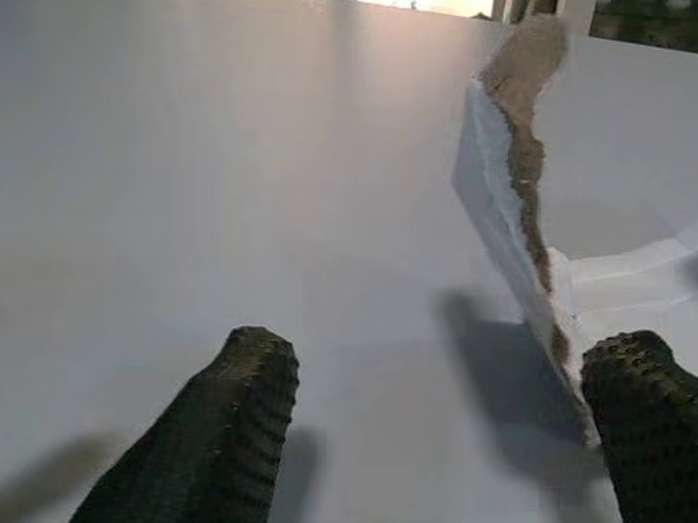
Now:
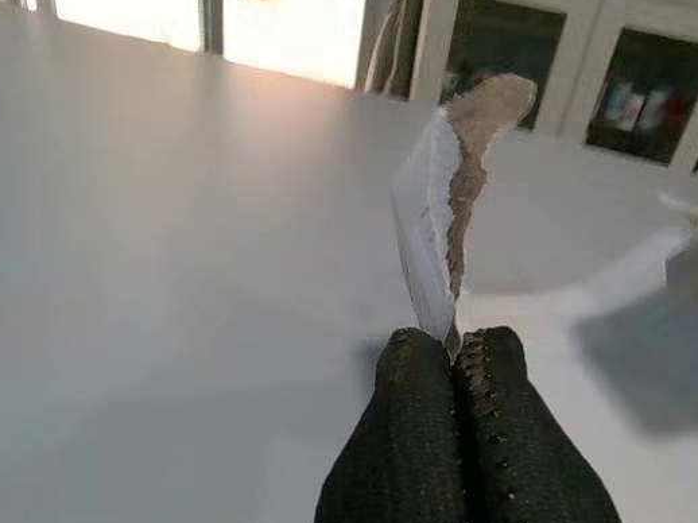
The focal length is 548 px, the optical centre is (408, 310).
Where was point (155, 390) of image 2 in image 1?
[340, 469]
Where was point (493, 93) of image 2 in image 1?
moved
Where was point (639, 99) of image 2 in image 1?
out of view
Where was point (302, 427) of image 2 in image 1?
out of view
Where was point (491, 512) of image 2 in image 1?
on the gripper
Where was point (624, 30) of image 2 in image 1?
out of view
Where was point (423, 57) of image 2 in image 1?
out of view
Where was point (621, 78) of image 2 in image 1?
out of view
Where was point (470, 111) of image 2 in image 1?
moved
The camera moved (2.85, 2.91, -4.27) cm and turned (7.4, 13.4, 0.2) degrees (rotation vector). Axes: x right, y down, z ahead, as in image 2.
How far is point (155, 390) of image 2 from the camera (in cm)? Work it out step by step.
Same point in image 1: (340, 469)
Lens distortion: small
Without the rotation = (340, 469) rotated by (-7.4, -13.4, -0.2) degrees = (197, 563)
Disparity in y = 563 - 390 = 173 px
Pixels from centre = 563 - 310 = 253 px
Depth = (focal length × move down - pixels from centre × move ahead) / disparity = (548 × 2.91 - 253 × (-4.27)) / 173 = (1594.68 - (-1080.31)) / 173 = 2674.99 / 173 = 15.5 cm
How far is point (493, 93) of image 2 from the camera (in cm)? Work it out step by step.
Same point in image 1: it moved, so can't triangulate
Estimated depth ≈ 11.6 cm
